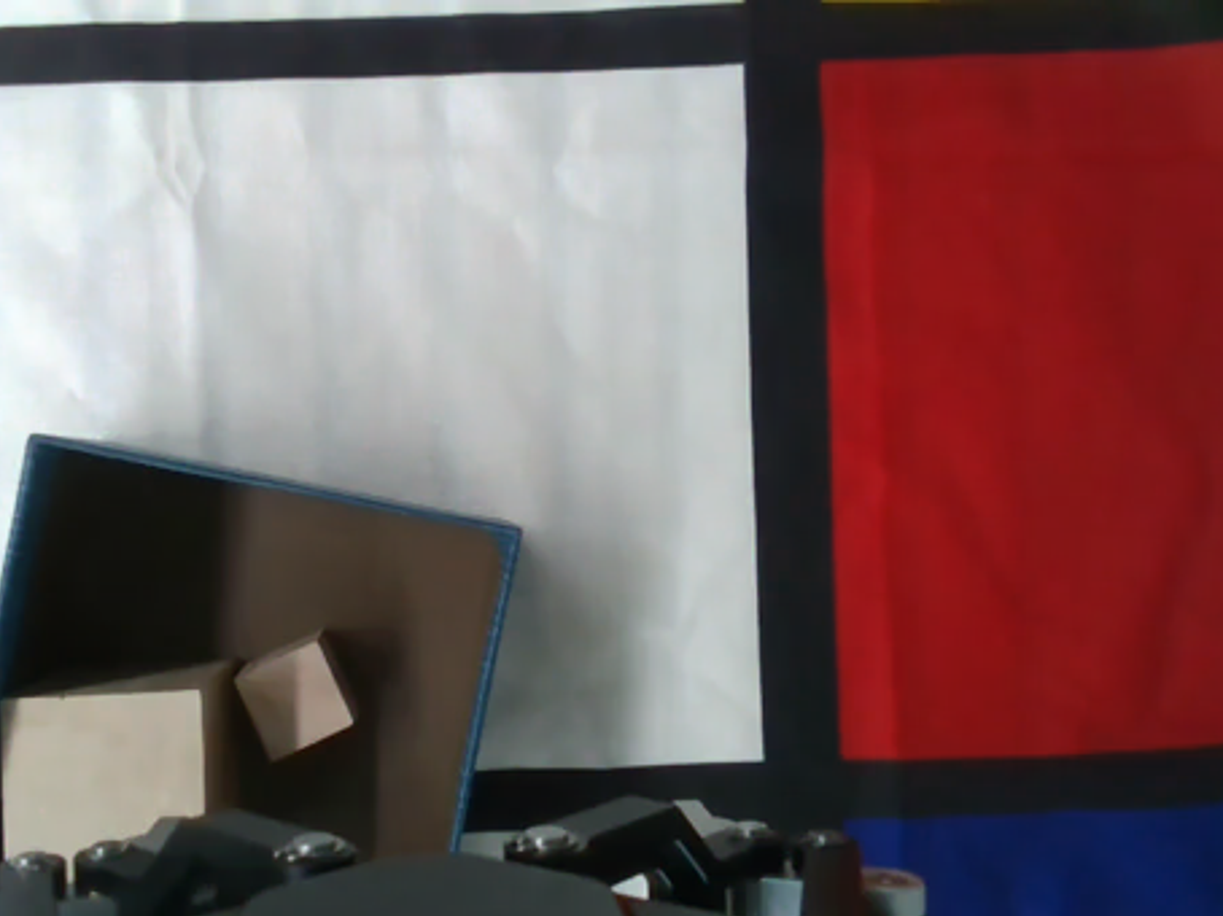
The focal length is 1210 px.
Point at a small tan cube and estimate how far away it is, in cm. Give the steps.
Pixel: (292, 685)
Edge pixels: (276, 653), (316, 741)
Size in the image = sqrt((316 - 276)^2 + (741 - 653)^2) = 97 px
Actual size ≈ 3.1 cm
Distance = focal length * actual size / size in the image = 1210 * 3.1 / 97 = 38.7 cm
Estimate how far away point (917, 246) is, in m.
0.429
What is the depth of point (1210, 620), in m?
0.430
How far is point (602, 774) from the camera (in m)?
0.427
